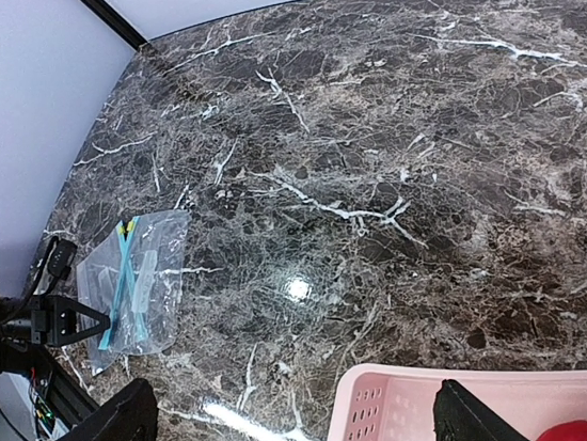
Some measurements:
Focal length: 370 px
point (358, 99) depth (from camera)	408 mm
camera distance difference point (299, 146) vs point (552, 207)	154 mm
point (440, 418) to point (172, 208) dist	452 mm
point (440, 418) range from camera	89 mm
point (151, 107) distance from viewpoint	627 mm
